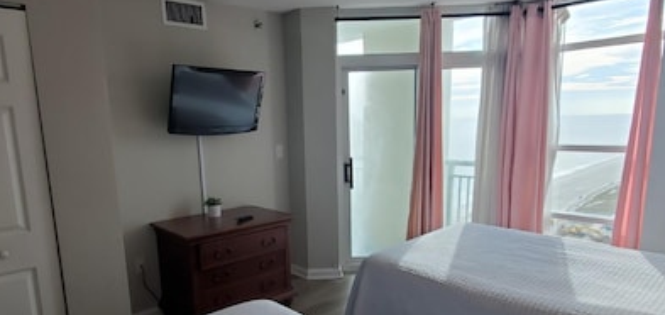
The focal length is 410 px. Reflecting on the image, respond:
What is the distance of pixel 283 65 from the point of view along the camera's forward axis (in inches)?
147

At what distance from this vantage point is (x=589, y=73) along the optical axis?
351 cm

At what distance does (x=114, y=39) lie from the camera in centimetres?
271

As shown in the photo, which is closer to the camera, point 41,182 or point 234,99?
point 41,182

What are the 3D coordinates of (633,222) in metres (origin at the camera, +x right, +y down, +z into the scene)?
(2.21, 0.50, 3.13)

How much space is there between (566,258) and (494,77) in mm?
1877

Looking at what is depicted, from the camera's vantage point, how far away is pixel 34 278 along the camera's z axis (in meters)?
1.80

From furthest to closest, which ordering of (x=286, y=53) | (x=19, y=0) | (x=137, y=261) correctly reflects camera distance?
(x=286, y=53) > (x=137, y=261) > (x=19, y=0)

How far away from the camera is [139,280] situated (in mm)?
2821

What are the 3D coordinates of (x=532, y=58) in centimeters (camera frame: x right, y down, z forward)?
(164, -80, 358)

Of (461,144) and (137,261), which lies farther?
(461,144)

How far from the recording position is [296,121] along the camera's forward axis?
3.70m

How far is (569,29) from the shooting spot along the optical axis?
358 centimetres

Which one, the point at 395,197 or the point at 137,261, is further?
the point at 395,197

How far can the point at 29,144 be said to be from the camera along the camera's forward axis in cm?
180

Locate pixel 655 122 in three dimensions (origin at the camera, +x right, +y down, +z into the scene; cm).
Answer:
(221, -22, 299)

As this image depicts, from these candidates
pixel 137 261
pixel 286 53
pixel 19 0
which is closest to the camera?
pixel 19 0

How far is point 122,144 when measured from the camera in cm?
277

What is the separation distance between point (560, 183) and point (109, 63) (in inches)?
147

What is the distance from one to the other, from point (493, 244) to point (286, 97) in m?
2.15

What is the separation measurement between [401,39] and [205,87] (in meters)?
1.84

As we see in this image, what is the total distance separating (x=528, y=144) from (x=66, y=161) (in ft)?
11.3

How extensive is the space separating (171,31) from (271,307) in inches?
89.2
